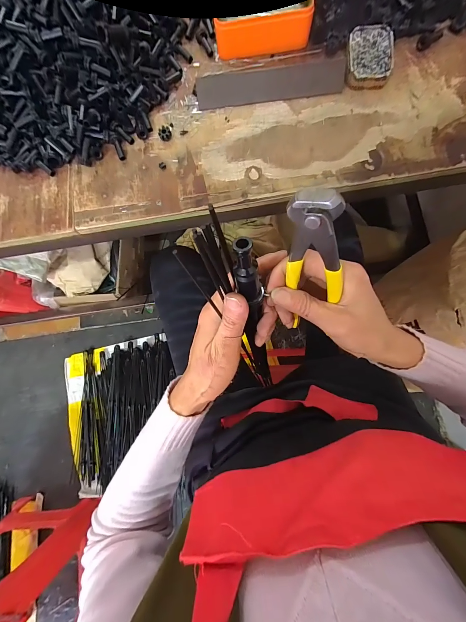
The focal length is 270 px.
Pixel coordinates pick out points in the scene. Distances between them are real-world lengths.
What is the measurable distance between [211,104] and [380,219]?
0.804 meters

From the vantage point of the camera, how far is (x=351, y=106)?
397mm

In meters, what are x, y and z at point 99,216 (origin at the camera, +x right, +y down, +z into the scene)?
(-0.198, -0.140, 0.396)

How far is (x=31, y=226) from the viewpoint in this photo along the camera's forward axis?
40.3 cm

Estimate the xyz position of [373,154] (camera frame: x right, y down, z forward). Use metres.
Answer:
(0.201, -0.224, 0.382)

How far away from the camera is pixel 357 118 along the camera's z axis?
15.48 inches

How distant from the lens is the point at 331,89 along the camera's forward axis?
1.313 feet

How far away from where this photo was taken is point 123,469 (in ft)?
1.000

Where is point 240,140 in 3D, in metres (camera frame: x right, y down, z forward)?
(0.012, -0.258, 0.404)

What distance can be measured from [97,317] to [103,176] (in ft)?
2.701

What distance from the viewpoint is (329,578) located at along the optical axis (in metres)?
0.165

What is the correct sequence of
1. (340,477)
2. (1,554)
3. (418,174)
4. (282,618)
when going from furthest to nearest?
1. (1,554)
2. (418,174)
3. (340,477)
4. (282,618)

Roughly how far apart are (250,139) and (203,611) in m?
0.499

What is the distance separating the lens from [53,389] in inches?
43.54

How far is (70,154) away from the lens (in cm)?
40.2

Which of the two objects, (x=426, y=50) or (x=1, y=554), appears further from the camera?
(x=1, y=554)

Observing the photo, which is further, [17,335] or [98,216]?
[17,335]

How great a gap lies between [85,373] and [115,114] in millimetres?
979

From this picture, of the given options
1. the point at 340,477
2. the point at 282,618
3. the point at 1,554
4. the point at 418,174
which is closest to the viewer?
the point at 282,618

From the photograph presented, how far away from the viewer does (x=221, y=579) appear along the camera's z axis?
0.165 m

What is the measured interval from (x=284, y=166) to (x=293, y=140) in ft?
0.140

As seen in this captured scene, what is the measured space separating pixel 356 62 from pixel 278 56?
0.120 meters
